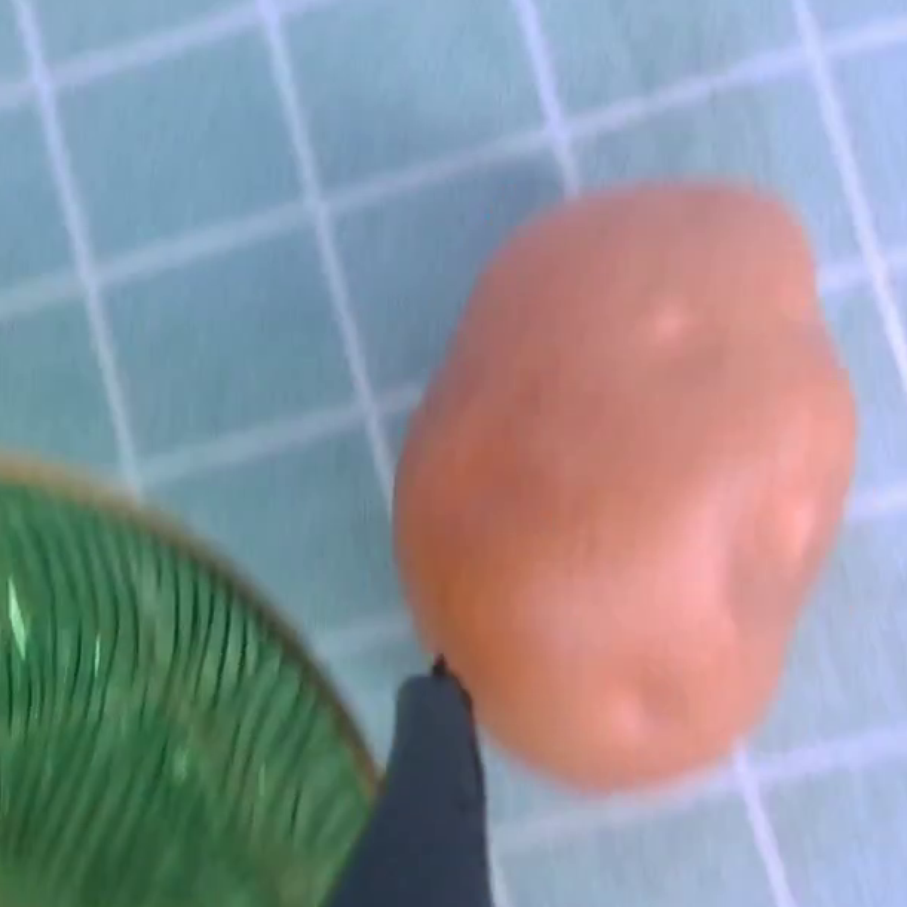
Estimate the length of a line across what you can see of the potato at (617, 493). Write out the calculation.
Actual size ≈ 9.5 cm
Edges: (515, 758), (737, 185)
Apparent size = √((737 - 515)² + (758 - 185)²) = 615 px
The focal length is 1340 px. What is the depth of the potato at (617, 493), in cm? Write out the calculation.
Distance from the camera = focal length × actual size / apparent size = 1340 × 9.5 / 615 = 20.7 cm
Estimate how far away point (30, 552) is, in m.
0.23
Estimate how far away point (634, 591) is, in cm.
18.8
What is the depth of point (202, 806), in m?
0.25
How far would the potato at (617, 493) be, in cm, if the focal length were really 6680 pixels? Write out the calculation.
Distance from the camera = focal length × actual size / apparent size = 6680 × 9.5 / 615 = 103.2 cm
